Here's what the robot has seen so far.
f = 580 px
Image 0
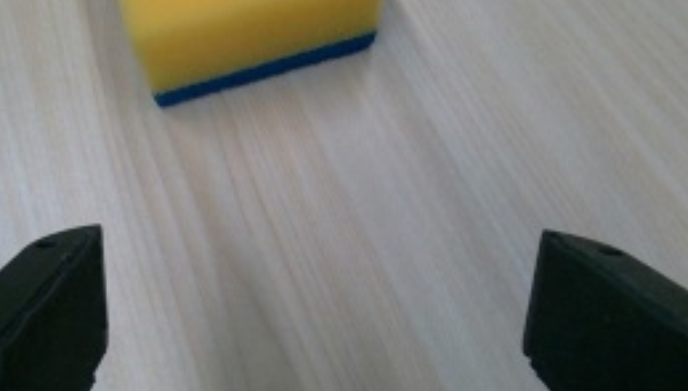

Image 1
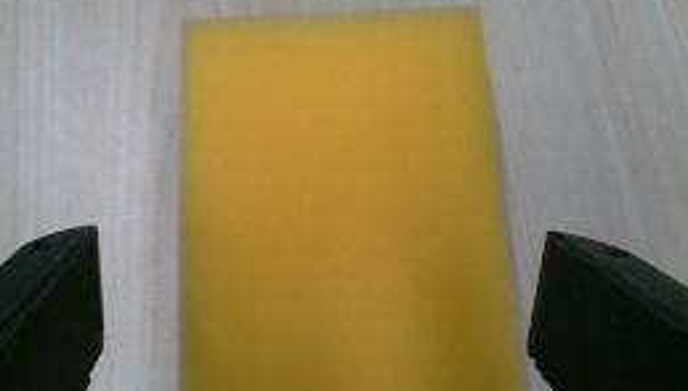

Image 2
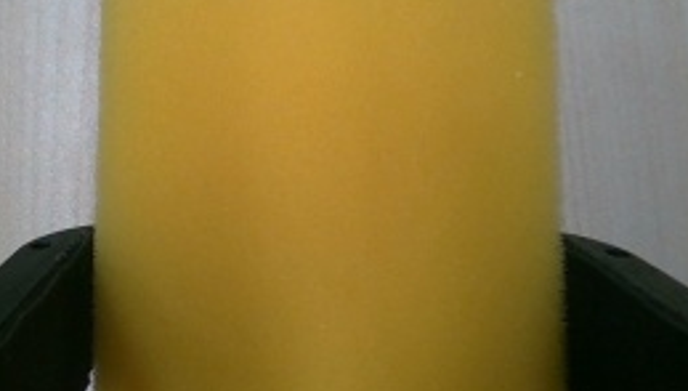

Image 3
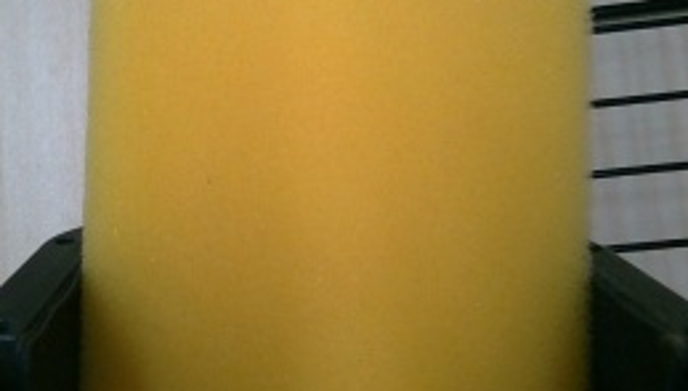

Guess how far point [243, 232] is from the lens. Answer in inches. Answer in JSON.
{"estimate_in": 2.8}
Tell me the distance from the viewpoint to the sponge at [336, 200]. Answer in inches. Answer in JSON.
{"estimate_in": 2.8}
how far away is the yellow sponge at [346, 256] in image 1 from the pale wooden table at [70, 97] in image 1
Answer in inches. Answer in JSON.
{"estimate_in": 3.9}
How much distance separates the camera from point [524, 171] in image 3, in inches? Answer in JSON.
{"estimate_in": 3.0}
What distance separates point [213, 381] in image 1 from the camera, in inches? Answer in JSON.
{"estimate_in": 4.4}
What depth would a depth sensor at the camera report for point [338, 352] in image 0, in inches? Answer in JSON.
{"estimate_in": 5.8}
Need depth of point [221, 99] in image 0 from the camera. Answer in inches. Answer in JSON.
{"estimate_in": 6.7}
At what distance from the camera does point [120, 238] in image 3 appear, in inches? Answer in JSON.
{"estimate_in": 2.8}
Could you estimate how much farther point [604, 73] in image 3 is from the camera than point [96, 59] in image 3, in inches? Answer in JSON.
{"estimate_in": 4.4}
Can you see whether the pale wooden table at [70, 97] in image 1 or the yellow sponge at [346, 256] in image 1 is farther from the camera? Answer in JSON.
{"estimate": "pale wooden table"}
